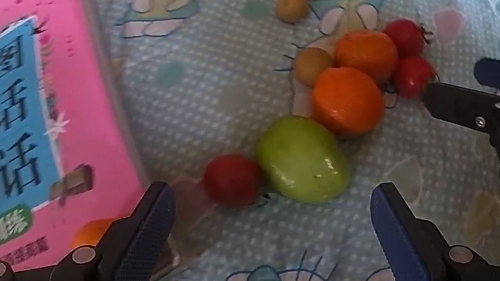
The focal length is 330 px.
Input: If you cut the photo vertically between the green fruit near 302,160 and the pink book near 14,143, would the pink book near 14,143 be on the right-hand piece?
Output: no
Input: If the two vertical halves of the frame changed places, would the pink book near 14,143 be found to the right of the centre line?
Output: yes
